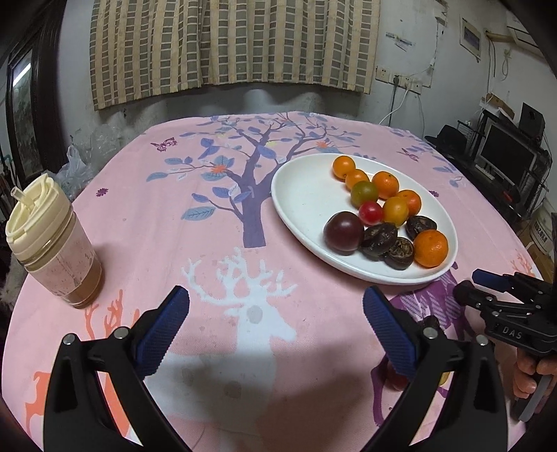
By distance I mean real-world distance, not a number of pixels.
Measured point to point, the point at [151, 94] and the point at [304, 390] are 110 cm apart.
Measured from the camera, the point at [304, 390] is 12 cm away.
The distance from the camera to the point at [262, 155] comes out to 38 cm.
Seen from the camera, the point at [227, 407] lies at a depth of 11 cm.
